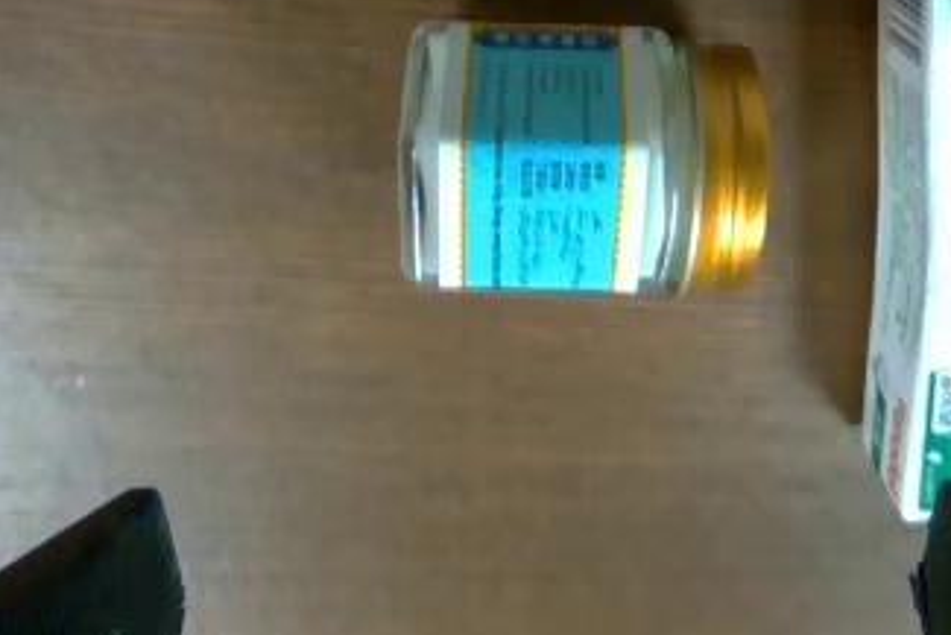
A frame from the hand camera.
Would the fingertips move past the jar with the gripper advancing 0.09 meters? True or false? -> True.
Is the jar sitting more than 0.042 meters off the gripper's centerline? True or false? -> False.
